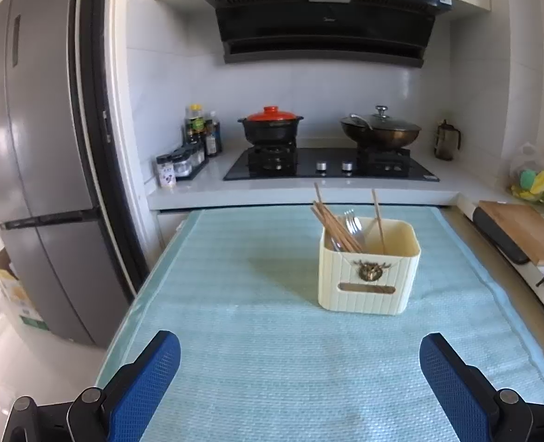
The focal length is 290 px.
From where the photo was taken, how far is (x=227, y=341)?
0.424 m

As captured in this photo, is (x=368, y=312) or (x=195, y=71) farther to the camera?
(x=195, y=71)

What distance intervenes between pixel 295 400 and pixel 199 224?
0.566m

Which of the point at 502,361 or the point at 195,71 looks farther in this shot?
the point at 195,71

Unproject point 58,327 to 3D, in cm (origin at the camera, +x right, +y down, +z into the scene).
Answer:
(-124.4, 55.3, 121.9)

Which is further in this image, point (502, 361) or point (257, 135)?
point (257, 135)

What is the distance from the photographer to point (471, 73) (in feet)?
2.906

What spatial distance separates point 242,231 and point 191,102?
853 mm

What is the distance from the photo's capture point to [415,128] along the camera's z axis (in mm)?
927

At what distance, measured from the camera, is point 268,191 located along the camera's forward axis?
33.12 inches

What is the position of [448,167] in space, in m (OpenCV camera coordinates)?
(0.726, -0.242, 1.023)

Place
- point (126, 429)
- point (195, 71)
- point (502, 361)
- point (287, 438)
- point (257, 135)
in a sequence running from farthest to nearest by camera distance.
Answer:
1. point (195, 71)
2. point (257, 135)
3. point (502, 361)
4. point (287, 438)
5. point (126, 429)

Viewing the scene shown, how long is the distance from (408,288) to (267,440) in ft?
1.026

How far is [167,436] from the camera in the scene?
0.905 ft

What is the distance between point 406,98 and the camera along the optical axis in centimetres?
117.4

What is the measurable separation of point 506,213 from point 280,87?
104.7 centimetres

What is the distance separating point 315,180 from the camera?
885 millimetres

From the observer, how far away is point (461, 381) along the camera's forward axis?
0.062 metres

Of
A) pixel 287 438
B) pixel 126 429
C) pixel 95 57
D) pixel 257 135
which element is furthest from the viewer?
pixel 257 135

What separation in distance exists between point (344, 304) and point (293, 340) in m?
0.106

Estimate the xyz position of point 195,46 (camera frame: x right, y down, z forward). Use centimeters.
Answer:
(-37.6, -83.2, 114.9)

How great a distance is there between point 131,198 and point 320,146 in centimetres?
86.2

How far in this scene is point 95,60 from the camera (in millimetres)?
611
